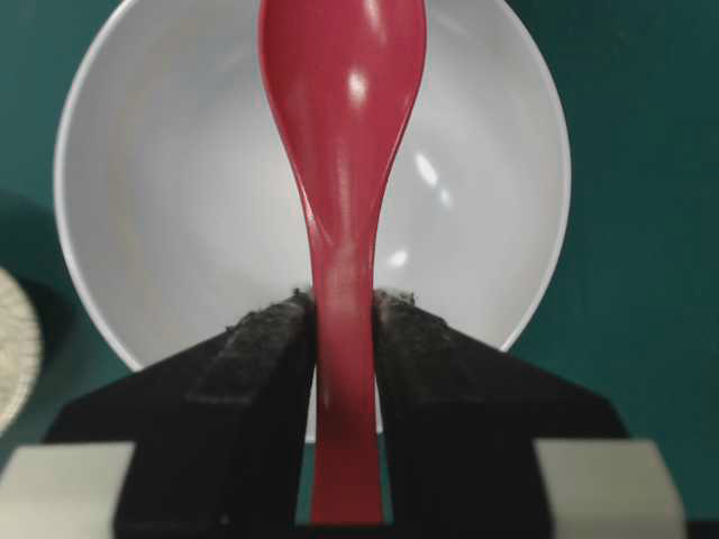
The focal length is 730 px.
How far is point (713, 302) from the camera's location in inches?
13.59

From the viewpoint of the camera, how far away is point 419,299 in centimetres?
26.5

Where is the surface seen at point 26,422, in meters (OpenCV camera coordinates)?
(-0.123, 0.053, 0.274)

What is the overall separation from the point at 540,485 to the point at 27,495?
0.051 m

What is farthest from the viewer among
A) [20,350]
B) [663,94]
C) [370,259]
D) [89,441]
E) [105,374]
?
[663,94]

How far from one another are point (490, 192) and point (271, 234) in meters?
0.079

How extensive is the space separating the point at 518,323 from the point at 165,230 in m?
0.120

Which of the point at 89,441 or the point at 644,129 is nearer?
the point at 89,441

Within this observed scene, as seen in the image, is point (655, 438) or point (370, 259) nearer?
point (370, 259)

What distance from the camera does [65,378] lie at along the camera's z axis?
27.4 centimetres

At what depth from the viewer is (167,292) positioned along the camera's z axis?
237 mm

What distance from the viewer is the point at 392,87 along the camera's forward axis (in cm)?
16.0

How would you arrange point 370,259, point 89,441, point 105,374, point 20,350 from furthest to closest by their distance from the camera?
1. point 105,374
2. point 20,350
3. point 370,259
4. point 89,441

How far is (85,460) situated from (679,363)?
32.6 centimetres

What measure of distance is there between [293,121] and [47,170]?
0.443 feet

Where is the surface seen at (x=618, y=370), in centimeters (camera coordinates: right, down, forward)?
(12.2, 4.1, 33.7)

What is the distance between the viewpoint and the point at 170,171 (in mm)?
238

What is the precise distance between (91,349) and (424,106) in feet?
0.499

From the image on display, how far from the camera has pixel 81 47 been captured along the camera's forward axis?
0.251 meters

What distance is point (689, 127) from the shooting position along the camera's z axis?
32.3 cm

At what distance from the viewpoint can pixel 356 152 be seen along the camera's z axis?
0.523 ft

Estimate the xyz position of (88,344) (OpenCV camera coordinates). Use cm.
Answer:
(-10.0, 2.4, 27.3)

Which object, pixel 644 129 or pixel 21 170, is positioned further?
pixel 644 129
